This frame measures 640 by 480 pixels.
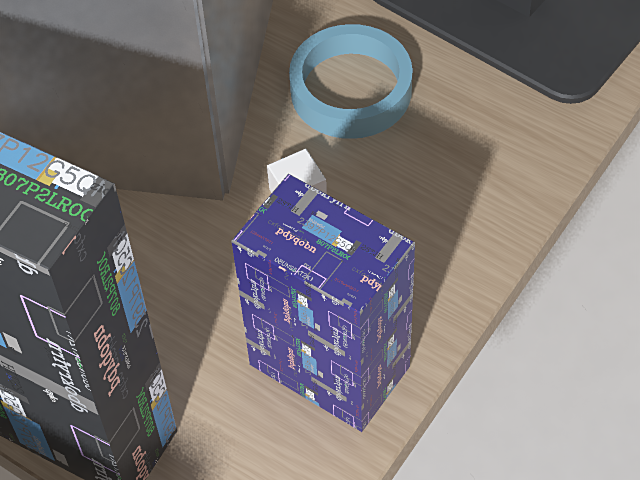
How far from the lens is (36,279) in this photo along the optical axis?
75.7 centimetres

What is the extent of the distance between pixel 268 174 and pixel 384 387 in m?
0.198

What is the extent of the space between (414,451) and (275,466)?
876 mm

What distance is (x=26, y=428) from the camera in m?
0.969

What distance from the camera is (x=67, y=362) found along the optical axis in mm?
830

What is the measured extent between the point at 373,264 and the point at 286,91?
31.7 centimetres

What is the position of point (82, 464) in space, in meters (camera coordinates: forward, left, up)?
(0.969, 0.156, -0.147)

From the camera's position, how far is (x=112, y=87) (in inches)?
40.17

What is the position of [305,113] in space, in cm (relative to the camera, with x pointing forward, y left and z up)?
(114.5, 1.1, 9.8)

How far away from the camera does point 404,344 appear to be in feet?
3.256

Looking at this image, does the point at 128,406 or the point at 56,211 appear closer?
the point at 56,211

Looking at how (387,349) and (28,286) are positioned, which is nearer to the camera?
(28,286)

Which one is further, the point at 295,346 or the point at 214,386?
the point at 214,386

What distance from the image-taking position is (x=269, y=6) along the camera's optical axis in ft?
3.975

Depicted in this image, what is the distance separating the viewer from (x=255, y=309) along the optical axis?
37.81 inches

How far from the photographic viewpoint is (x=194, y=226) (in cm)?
110.5

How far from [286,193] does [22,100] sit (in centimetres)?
23.9
